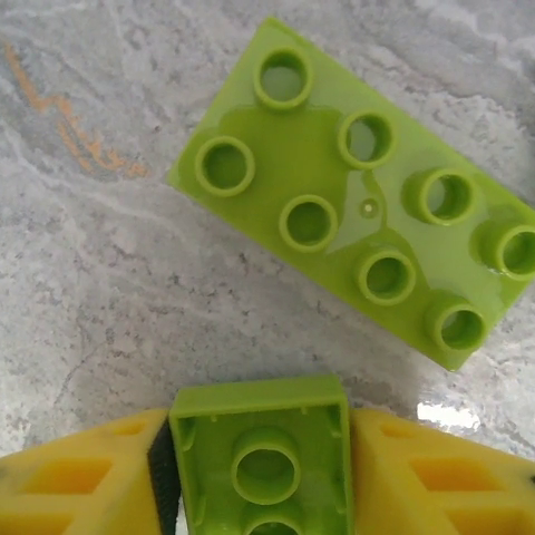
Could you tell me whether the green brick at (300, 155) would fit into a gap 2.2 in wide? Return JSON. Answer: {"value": true}
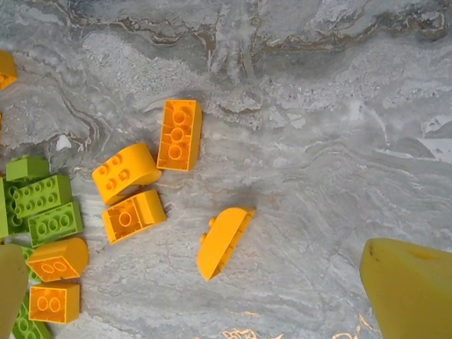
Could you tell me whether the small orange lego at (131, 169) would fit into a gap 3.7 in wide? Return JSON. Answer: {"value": true}
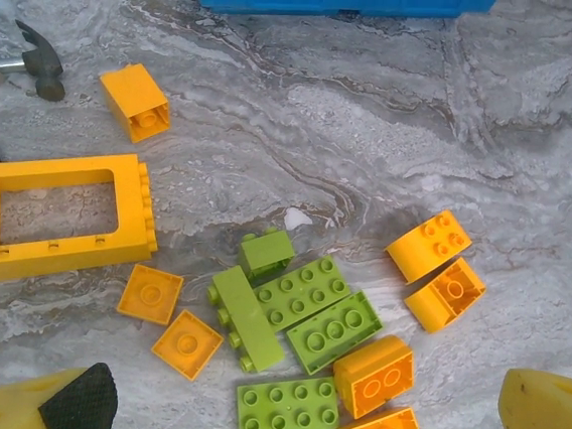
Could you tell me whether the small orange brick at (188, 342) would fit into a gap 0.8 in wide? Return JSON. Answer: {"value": false}
